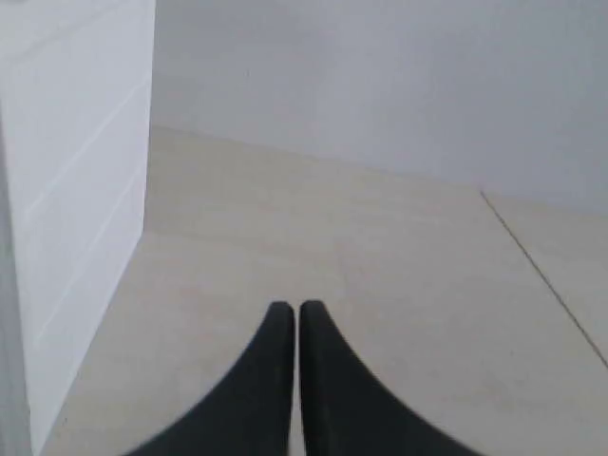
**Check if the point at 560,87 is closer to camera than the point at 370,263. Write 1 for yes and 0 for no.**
0

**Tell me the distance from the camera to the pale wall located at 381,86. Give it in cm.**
64.5 centimetres.

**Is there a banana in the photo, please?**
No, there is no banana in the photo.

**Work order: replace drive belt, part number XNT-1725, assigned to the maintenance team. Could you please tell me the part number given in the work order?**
XNT-1725

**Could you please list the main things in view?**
Black gripper fingers, beige surface, white panels

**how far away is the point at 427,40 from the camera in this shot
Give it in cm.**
61.4 centimetres.

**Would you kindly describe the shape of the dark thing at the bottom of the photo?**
It looks like two mirrored wedges that rise to narrow tips, with a thin gap between them.

